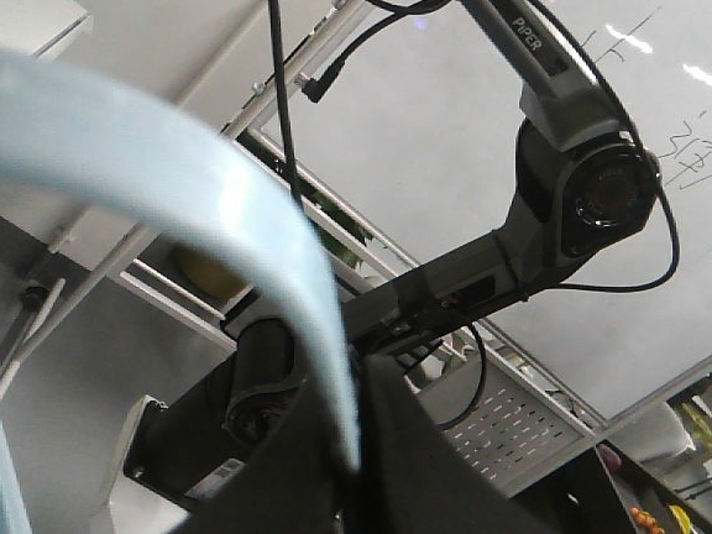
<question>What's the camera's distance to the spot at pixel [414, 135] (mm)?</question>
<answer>around 1118 mm</answer>
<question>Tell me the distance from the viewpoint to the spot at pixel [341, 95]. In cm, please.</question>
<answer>around 107.2 cm</answer>
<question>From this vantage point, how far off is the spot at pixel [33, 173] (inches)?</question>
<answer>around 2.6 in</answer>
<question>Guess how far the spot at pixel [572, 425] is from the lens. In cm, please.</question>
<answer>around 158.8 cm</answer>
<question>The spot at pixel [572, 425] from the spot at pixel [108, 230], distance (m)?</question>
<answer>around 1.305 m</answer>
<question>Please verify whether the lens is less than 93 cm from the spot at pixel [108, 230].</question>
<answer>nope</answer>
